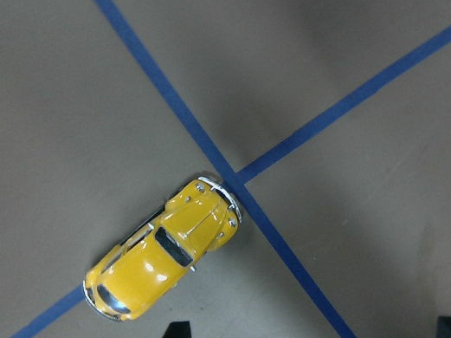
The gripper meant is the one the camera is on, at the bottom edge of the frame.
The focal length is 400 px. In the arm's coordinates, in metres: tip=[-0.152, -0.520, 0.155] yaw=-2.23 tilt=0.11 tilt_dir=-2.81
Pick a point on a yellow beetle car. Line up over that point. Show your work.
Yellow beetle car: at (199, 219)
Spot straight below the gripper: (279, 229)
Error right in the picture ≈ -0.056 m
Error up in the picture ≈ 0.019 m
Picture right, in the arm's axes = (cos(yaw), sin(yaw)) = (cos(-2.23), sin(-2.23)) = (-0.612, -0.790)
Picture up, in the arm's axes = (-sin(yaw), cos(yaw)) = (0.790, -0.612)
Move = error right * picture right + error up * picture up = -0.056 * (-0.612, -0.790) + 0.019 * (0.790, -0.612) = (0.049, 0.033) m
Target = tip + move = (-0.152, -0.520) + (0.049, 0.033) = (-0.103, -0.487) m
Length of the move = sqrt(0.049^2 + 0.033^2) = 0.059 m
Lined up before moving (within 0.02 m)? 0.059 >= 0.02, so no
